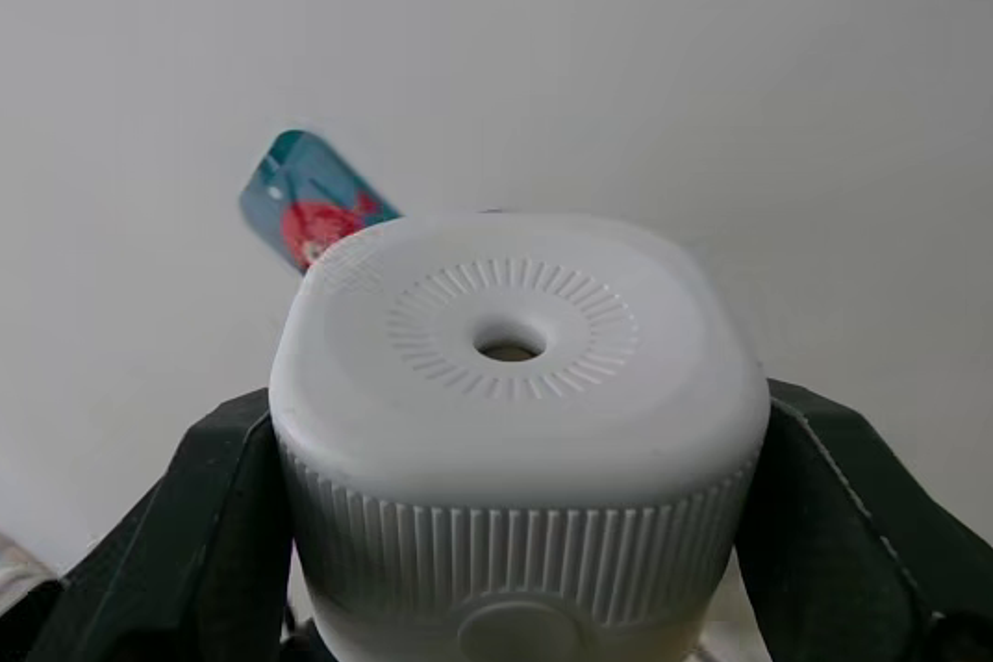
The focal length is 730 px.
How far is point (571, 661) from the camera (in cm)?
8.1
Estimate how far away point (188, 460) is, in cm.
7.4
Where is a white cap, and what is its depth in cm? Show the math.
Location: (519, 403)
Opposite edges: (286, 461), (753, 461)
Span in the image = 753 - 286 = 467 px
Physical span: about 4.8 cm
Depth = focal length * physical span / span in the image = 730 * 4.8 / 467 = 7.5 cm
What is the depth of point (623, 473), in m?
0.07
